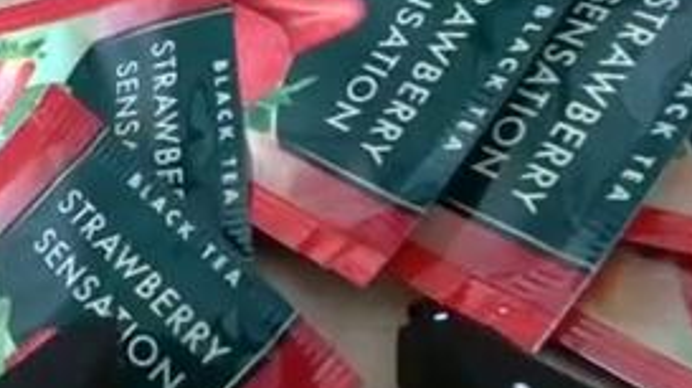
Can you measure the surface at (216, 120) to the surface at (609, 51), in mm?
53 mm
What distance separates the surface at (216, 120) from the camera, in mm?
119 mm
I'd like the distance from the camera to the surface at (609, 51). I need it in mm.
113 mm
Find the distance between the surface at (487, 376) and the camera. I need it in mm.
87 mm
Please tell me the depth of the surface at (622, 194) as seen from the camera. I need it in mm.
105 mm
Estimate how far from the lens the surface at (427, 110) is. I need it in mm.
113 mm
In this picture, how far from the camera is the surface at (563, 59), in mm?
114 mm
